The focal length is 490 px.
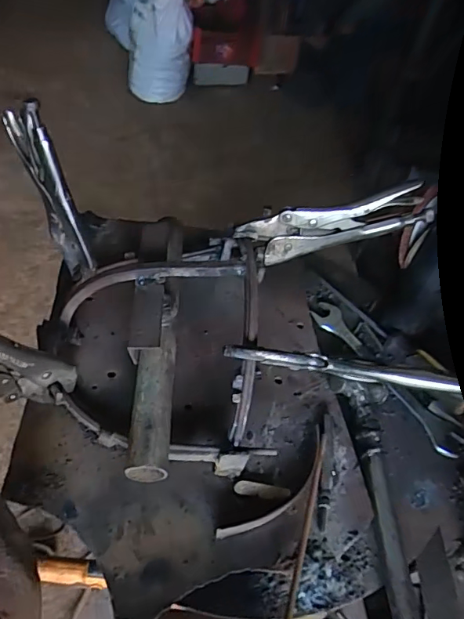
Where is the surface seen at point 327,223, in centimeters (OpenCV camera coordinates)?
(8.6, -7.8, 44.9)

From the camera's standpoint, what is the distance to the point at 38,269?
5.342ft

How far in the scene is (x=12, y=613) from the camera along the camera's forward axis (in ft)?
0.912

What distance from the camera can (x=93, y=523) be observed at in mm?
381

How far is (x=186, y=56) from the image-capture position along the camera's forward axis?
2.441m

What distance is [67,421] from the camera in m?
0.429

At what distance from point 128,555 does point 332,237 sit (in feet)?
1.029

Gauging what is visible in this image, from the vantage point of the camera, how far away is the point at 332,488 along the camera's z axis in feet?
1.415

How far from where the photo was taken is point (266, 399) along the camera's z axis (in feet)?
1.594

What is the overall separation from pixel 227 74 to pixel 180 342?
8.048ft

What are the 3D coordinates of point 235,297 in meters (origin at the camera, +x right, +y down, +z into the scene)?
(0.004, -0.014, 0.561)

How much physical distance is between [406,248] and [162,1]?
2312mm

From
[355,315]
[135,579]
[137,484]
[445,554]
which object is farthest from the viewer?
[355,315]

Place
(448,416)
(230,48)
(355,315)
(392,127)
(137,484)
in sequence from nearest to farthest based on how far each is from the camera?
1. (137,484)
2. (448,416)
3. (355,315)
4. (392,127)
5. (230,48)

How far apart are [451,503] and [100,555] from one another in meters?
0.327

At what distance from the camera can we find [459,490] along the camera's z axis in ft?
1.600

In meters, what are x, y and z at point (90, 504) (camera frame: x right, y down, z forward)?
(-0.112, 0.154, 0.390)

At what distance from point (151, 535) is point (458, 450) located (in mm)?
324

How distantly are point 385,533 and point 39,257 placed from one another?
149.6cm

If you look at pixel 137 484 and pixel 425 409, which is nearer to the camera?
pixel 137 484

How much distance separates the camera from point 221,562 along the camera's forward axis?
37.9 cm

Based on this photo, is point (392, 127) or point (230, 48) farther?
point (230, 48)

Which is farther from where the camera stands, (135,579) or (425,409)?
(425,409)
